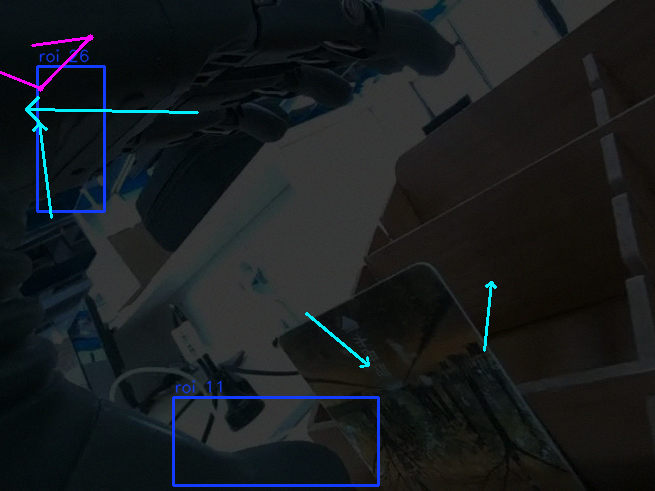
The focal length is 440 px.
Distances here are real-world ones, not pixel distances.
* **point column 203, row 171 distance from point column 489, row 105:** 55 centimetres
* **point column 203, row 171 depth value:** 67 centimetres
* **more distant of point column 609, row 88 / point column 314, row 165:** Point column 314, row 165
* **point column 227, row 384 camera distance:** 40 centimetres
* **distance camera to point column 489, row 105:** 18 centimetres
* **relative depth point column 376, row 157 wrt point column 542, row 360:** 46 centimetres
